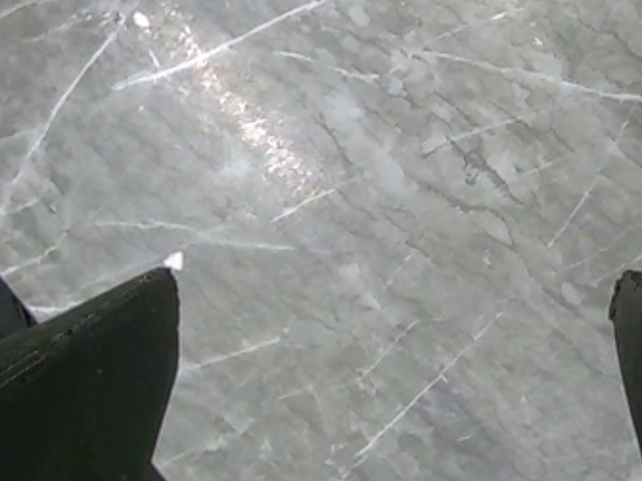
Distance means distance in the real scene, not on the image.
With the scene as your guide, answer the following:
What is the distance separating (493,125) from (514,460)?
138 millimetres

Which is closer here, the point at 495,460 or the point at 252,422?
the point at 495,460

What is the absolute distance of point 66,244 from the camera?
36.2 cm

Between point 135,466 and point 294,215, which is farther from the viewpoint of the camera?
point 294,215

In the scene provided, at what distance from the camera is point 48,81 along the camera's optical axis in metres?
0.36

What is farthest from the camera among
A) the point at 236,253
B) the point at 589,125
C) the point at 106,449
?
the point at 236,253

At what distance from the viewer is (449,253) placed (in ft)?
1.01

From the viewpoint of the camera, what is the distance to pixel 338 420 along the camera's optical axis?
330 millimetres

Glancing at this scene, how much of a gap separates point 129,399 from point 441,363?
20.1cm

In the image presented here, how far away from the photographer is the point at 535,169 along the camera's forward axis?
29.2 centimetres

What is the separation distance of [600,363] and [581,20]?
136 mm

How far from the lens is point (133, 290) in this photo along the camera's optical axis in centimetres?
13.5

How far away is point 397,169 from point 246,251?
7.6 centimetres

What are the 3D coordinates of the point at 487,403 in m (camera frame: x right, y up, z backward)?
(0.069, -0.067, -0.309)

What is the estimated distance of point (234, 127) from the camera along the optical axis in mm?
330

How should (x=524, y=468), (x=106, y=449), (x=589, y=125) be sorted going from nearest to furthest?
(x=106, y=449) < (x=589, y=125) < (x=524, y=468)

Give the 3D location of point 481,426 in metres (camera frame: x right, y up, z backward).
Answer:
(0.067, -0.077, -0.310)

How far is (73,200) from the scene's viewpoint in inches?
14.13

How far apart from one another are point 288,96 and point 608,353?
0.17 m

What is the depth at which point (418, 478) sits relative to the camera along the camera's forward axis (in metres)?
0.32

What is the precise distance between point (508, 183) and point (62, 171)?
202mm

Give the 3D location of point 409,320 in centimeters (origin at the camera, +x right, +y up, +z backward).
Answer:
(3.7, -3.3, -31.5)

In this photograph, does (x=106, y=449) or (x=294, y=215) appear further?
(x=294, y=215)
